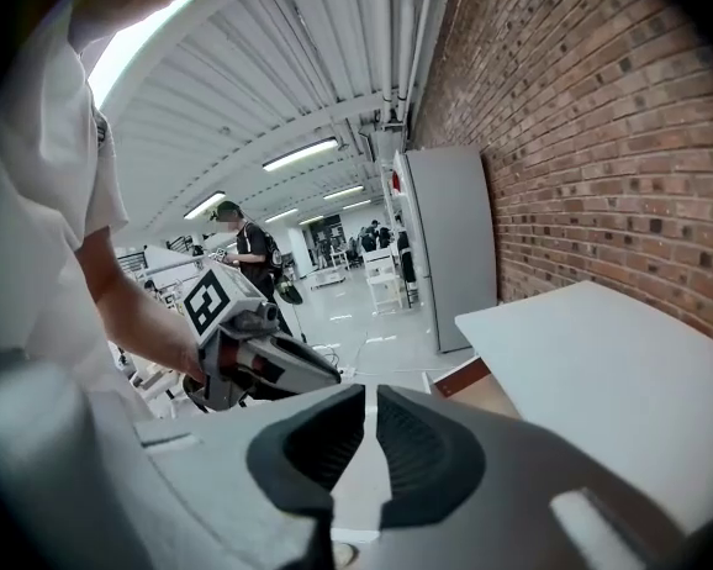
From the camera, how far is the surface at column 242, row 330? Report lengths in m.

It's 0.174 m away.

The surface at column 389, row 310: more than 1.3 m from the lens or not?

Yes

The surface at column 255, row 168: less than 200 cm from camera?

No

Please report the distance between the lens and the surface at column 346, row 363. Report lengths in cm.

Close to 166.7 cm.

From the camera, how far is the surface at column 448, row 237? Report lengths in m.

About 1.132 m from the camera.

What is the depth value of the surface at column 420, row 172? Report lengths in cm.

Approximately 104.5 cm.

